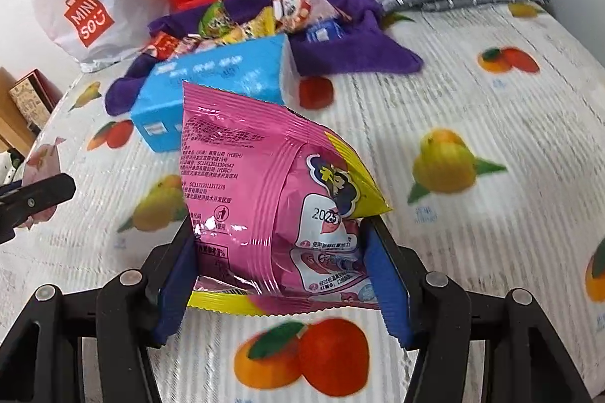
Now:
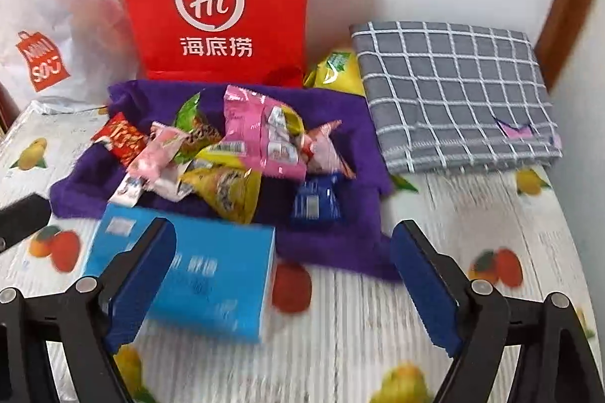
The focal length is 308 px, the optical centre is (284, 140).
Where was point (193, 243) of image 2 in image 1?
[221, 55]
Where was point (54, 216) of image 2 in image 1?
[110, 116]
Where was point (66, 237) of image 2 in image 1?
[121, 125]
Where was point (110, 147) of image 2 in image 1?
[155, 54]
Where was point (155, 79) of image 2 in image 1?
[185, 9]
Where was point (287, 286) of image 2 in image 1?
[312, 91]
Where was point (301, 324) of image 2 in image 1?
[329, 113]
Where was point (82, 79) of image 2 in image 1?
[125, 22]
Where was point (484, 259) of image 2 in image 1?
[491, 53]
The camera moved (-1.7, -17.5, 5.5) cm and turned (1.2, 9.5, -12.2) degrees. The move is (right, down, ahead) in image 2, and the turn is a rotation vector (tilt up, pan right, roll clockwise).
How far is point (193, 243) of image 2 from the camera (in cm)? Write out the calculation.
Match in image 1: (221, 55)
Lens distortion: too large to triangulate
Depth by eye ≈ 22.3 cm
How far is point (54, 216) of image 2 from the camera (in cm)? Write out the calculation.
Match in image 1: (110, 116)
Lens distortion: too large to triangulate
Depth by eye ≈ 28.6 cm
